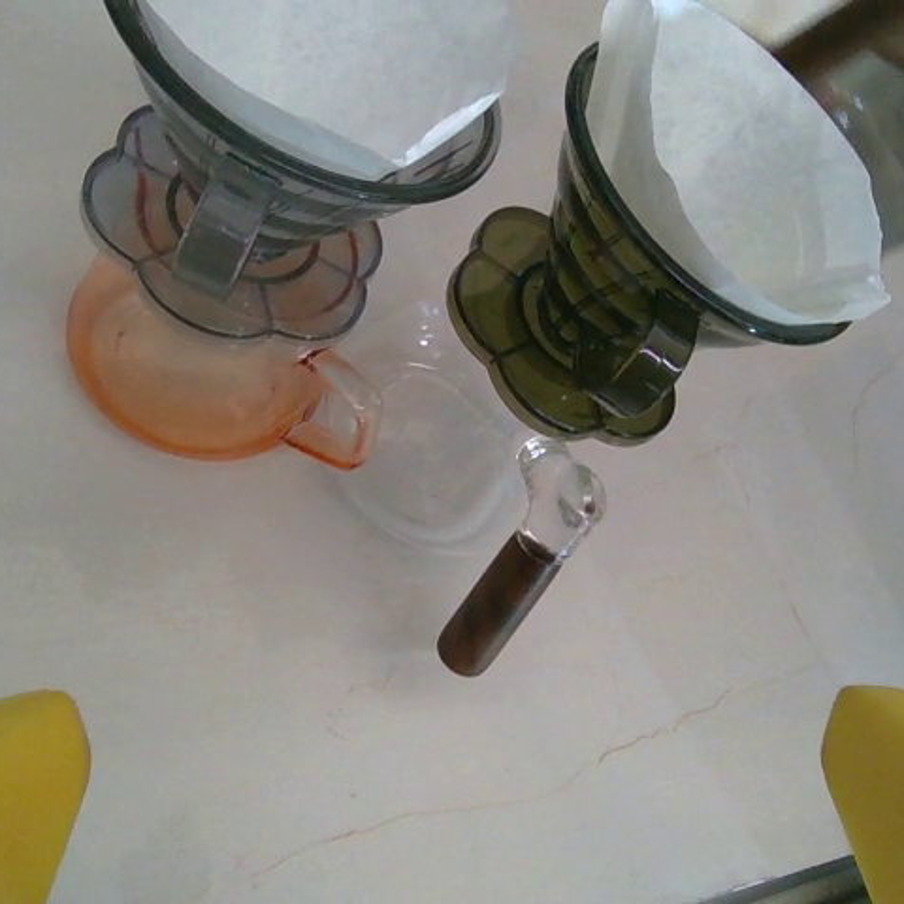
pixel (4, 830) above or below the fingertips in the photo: below
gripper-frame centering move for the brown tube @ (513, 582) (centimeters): 2 to the right, 8 down
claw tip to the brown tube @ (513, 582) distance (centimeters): 16
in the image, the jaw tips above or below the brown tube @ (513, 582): below
